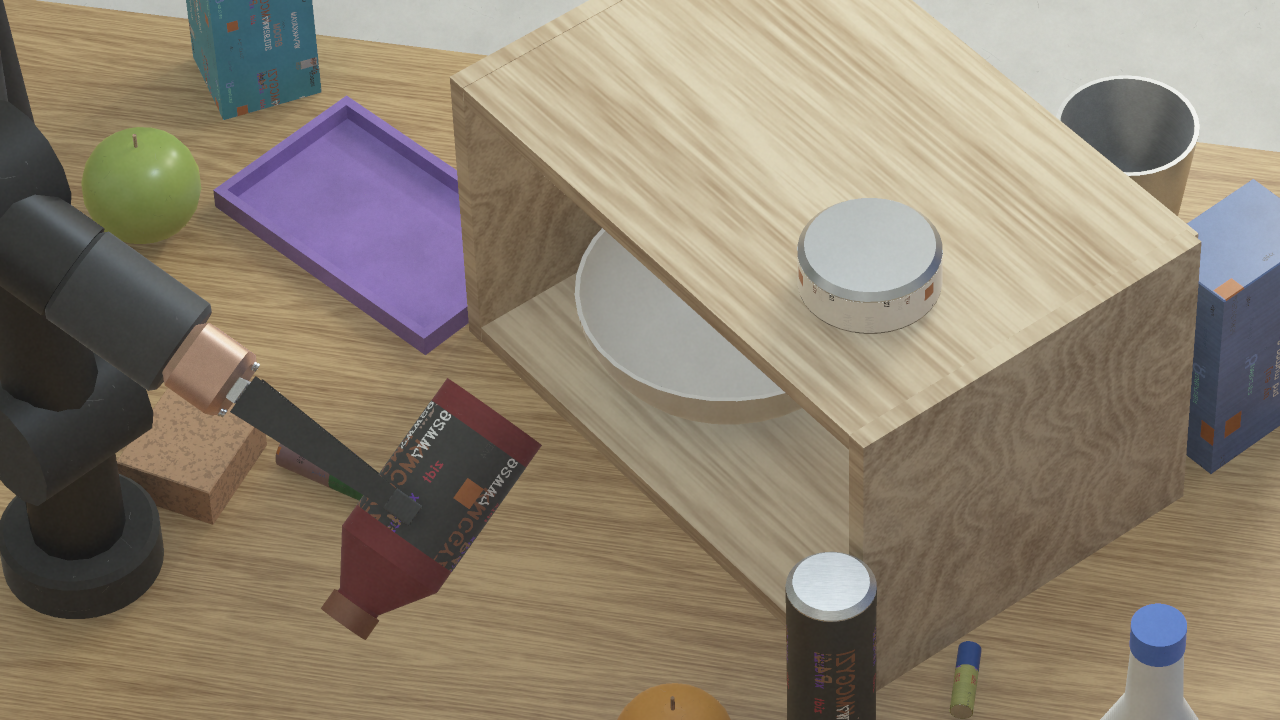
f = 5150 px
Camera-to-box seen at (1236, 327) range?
Approx. 10.3 ft
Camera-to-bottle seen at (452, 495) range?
Approx. 9.1 ft
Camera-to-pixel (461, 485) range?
Approx. 9.1 ft
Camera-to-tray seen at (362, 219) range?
Approx. 11.1 ft
